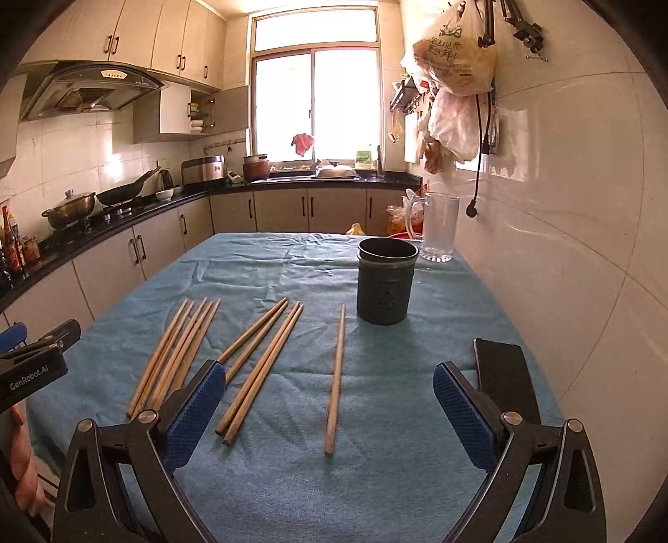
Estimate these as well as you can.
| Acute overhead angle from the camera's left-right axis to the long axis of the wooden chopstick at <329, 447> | 85° |
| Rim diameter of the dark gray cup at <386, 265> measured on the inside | 7.2 centimeters |
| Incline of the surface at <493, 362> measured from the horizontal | 1° |
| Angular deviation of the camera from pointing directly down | 65° |
